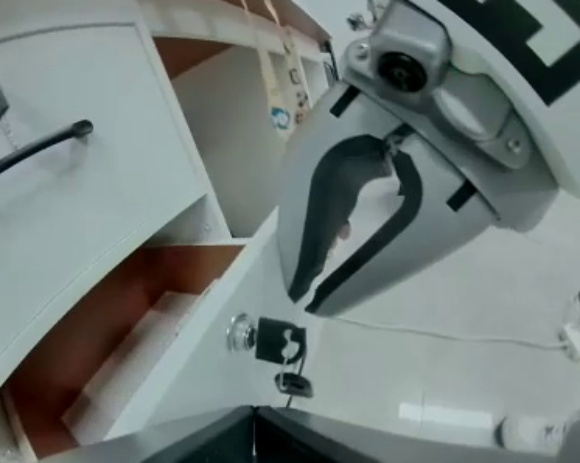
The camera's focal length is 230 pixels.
- depth from camera for pixel <433, 212>
Round it. Reply in plain English.
- It's roughly 11 cm from the lens.
- Which is closer: pixel <311, 167>, pixel <380, 313>? Reply in plain English.
- Pixel <311, 167> sits closer.
- Compute the depth of pixel <391, 109> in camera coordinates. Round it. Reply in plain English.
- About 11 cm.
- Estimate depth: pixel <411, 302>. Round it. Reply in plain English.
- Depth: 60 cm.
- Say how far pixel <380, 313> is from pixel <349, 142>. Round it. Reply in plain English.
- Close to 56 cm.
- Between pixel <349, 142> and pixel <442, 233>, which is nearer the lens? Reply in plain English.
- Pixel <442, 233> is nearer the lens.
- How far is pixel <442, 233> from pixel <433, 212>? Round it. Reply in plain English.
- Best guess: 1 cm.
